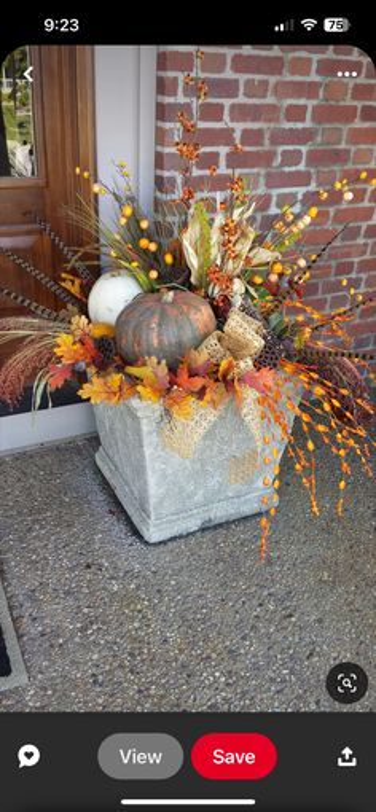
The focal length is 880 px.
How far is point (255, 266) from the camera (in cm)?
255.6
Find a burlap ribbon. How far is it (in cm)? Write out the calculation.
Location: (204, 417)
Edges: (230, 480), (242, 312)
Span in the image = √((242 − 230)² + (480 − 312)²) = 168 px
Actual span ≈ 44.6 cm
Distance from the camera = focal length × actual span / span in the image = 880 × 44.6 / 168 = 233.6 cm
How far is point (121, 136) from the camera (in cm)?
268.5
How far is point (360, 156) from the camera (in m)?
3.062
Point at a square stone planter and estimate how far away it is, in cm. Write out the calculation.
Location: (176, 476)
Edges: (97, 451), (273, 491)
Span in the image = √((273 − 97)² + (491 − 451)²) = 180 px
Actual span ≈ 53.5 cm
Distance from the camera = focal length × actual span / span in the image = 880 × 53.5 / 180 = 261.6 cm
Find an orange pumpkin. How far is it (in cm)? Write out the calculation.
Location: (163, 325)
Edges: (117, 339), (212, 311)
Span in the image = √((212 − 117)² + (339 − 311)²) = 99 px
Actual span ≈ 26.2 cm
Distance from the camera = focal length × actual span / span in the image = 880 × 26.2 / 99 = 232.9 cm
